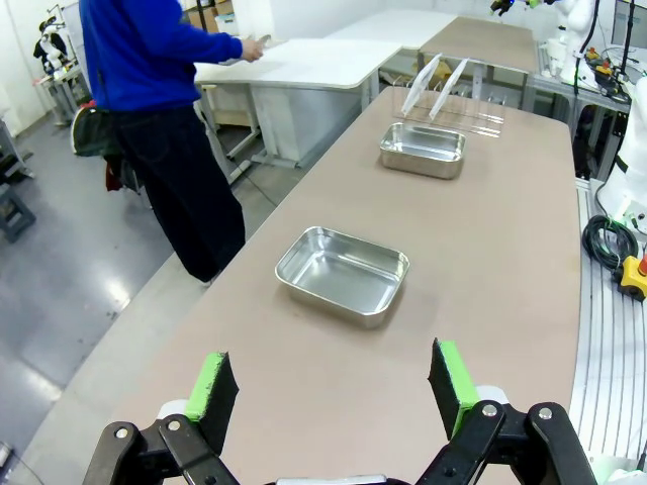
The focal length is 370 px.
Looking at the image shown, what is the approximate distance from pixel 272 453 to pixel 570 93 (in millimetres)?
2017

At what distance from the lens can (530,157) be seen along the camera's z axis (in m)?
0.785

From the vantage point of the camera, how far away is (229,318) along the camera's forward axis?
56.8 centimetres

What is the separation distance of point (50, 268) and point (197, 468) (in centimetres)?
277.0

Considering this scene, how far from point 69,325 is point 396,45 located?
2.264m

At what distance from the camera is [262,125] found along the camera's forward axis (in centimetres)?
243.4

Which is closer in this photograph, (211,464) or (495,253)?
(211,464)

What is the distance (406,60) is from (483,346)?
3283 millimetres

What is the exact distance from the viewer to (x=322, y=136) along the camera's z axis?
260.1 cm

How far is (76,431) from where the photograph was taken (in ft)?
4.227

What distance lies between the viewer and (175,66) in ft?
3.132

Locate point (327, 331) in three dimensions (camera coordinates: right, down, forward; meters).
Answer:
(0.004, 0.124, 0.534)

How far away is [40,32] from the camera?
3.012 m

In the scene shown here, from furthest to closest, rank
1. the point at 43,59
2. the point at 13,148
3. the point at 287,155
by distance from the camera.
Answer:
1. the point at 43,59
2. the point at 13,148
3. the point at 287,155

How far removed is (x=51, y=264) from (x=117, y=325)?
1011mm

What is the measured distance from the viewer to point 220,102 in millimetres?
2836

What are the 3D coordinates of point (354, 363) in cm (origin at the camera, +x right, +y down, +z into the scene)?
(4.2, 16.0, 49.3)

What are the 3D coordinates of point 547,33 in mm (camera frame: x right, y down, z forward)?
(1948, -1870, 2388)

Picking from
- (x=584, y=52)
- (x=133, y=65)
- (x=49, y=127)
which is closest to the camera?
(x=133, y=65)

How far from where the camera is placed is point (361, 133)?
3.003 ft

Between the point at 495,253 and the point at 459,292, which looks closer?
the point at 459,292

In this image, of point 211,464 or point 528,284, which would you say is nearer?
point 211,464

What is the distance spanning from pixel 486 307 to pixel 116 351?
1725mm
